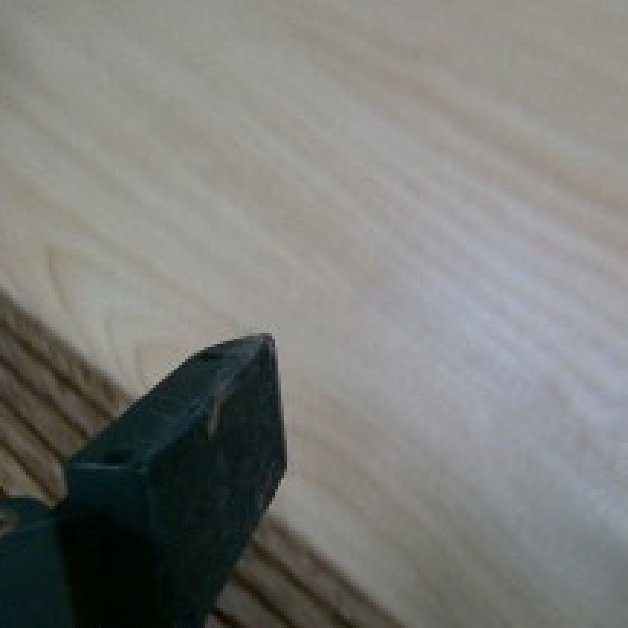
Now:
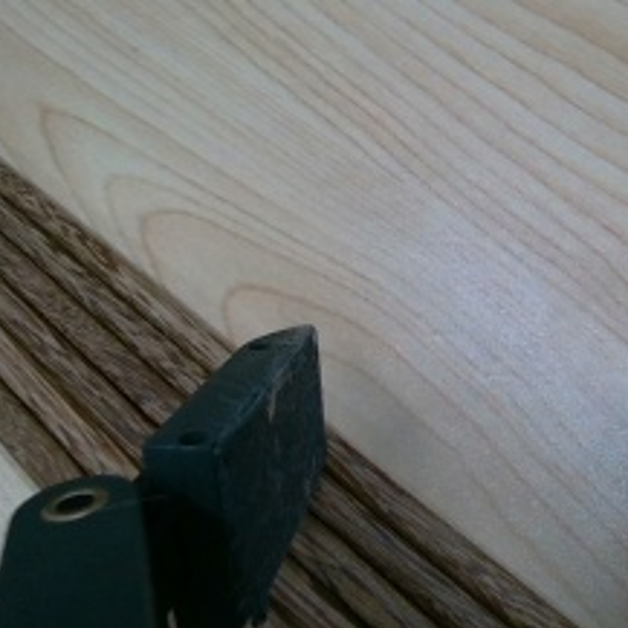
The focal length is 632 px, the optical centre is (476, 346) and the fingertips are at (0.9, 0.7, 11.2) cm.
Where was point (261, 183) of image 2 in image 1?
[240, 314]
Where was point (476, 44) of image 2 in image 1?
[427, 176]
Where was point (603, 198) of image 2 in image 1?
[538, 317]
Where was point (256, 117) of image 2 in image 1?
[235, 253]
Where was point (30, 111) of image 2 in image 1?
[39, 255]
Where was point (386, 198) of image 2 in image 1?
[349, 324]
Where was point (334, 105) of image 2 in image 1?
[303, 239]
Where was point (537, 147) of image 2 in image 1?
[480, 271]
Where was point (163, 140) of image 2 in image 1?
[154, 277]
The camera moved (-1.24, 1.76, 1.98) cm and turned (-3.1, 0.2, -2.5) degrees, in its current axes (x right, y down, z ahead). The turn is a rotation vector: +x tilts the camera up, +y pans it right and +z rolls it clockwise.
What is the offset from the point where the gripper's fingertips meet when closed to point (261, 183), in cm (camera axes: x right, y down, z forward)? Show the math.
Match in image 1: (240, 314)
Lens distortion: small
With the camera's turn undone = (240, 314) rotated by (3.1, -0.2, 2.5) degrees = (239, 269)
Disparity in y = 269 − 183 = 86 px
Pixels from centre = 269 − 346 = -77 px
Depth = (focal length × move down − pixels from centre × move ahead) ÷ disparity = (632 × 1.76 − (-77) × 1.98) ÷ 86 = (1112.32 − (-152.46)) ÷ 86 = 1264.78 ÷ 86 = 14.7 cm
Right of the camera = (x − centre x) × depth ÷ focal length = (261 − 476) × 14.7 ÷ 632 = -5.0 cm
Down from the camera = (y − centre y) × depth ÷ focal length = (183 − 346) × 14.7 ÷ 632 = -3.8 cm
Offset = (right, down, depth) − fingertips = (-5.0, -3.8, 14.7) − (0.9, 0.7, 11.2) = (-5.9, -4.5, 3.5) cm
If I closed now, would that point be between the fingertips? no
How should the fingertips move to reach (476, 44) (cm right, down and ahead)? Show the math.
Match in image 1: (427, 176)
Lens distortion: small
With the camera's turn undone = (427, 176) rotated by (3.1, -0.2, 2.5) degrees = (432, 137)
Disparity in y = 137 − 44 = 93 px
Pixels from centre = 137 − 346 = -209 px
Depth = (focal length × move down − pixels from centre × move ahead) ÷ disparity = (632 × 1.76 − (-209) × 1.98) ÷ 93 = (1112.32 − (-413.82)) ÷ 93 = 1526.14 ÷ 93 = 16.4 cm
Right of the camera = (x − centre x) × depth ÷ focal length = (476 − 476) × 16.4 ÷ 632 = 0.0 cm
Down from the camera = (y − centre y) × depth ÷ focal length = (44 − 346) × 16.4 ÷ 632 = -7.8 cm
Offset = (right, down, depth) − fingertips = (0.0, -7.8, 16.4) − (0.9, 0.7, 11.2) = (-0.9, -8.5, 5.2) cm
If I closed now, would that point be between the fingertips? no
